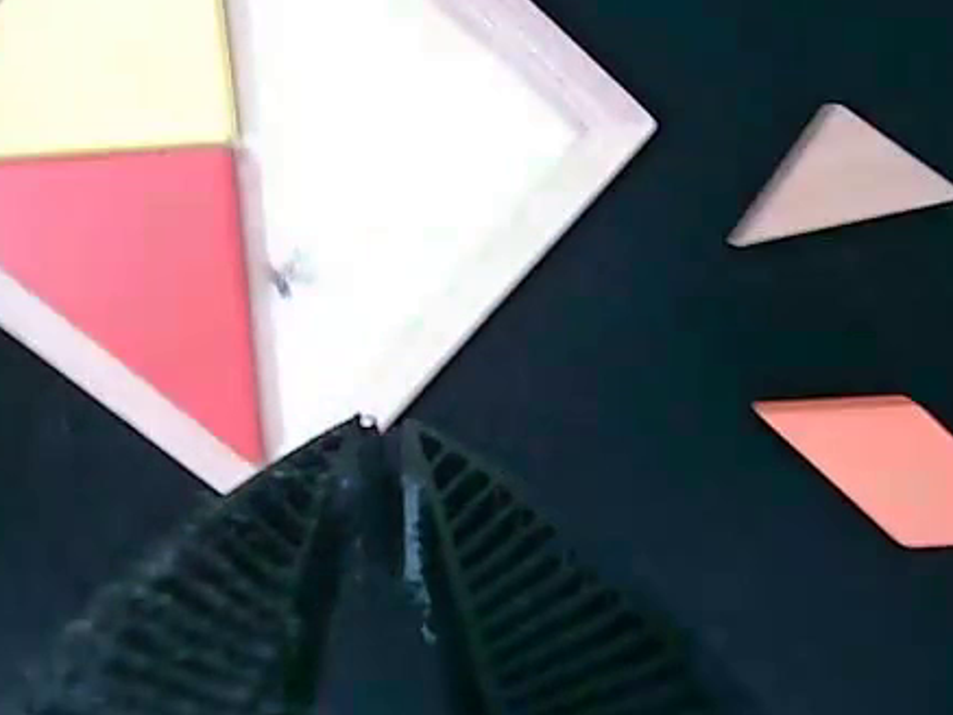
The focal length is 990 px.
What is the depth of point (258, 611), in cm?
9.5
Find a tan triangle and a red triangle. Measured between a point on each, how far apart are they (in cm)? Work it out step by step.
Tan triangle: at (840, 175), depth: about 21.3 cm
Red triangle: at (121, 267), depth: about 21.5 cm
Difference in the image plane: about 15.6 cm
Depth difference = 21.5 - 21.3 = 0.2 cm
Total distance = sqrt(difference in the image plane^2 + depth difference^2) = sqrt(15.6^2 + 0.2^2) = 15.6 cm
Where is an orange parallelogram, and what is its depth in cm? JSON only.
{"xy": [899, 469], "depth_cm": 22.8}
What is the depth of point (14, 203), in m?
0.210
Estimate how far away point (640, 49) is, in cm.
20.9
